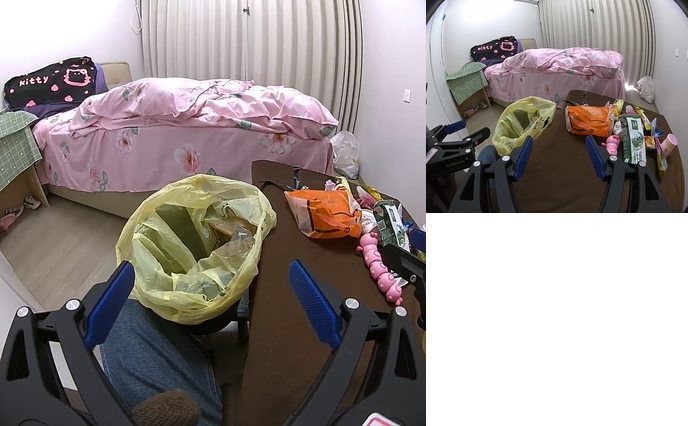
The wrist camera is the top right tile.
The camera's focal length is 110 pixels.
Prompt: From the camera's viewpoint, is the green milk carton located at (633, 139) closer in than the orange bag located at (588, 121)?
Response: Yes.

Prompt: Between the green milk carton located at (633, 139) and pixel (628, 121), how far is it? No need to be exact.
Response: It's about 0.05 meters.

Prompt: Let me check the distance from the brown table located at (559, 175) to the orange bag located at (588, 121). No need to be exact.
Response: ~0.17 meters

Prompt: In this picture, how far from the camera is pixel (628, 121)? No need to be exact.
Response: I'd estimate 0.22 meters.

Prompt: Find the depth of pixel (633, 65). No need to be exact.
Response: Its depth is about 1.64 meters.

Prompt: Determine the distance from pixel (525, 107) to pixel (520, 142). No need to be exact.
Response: About 0.20 meters apart.

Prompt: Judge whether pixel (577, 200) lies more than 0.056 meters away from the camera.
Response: Yes.

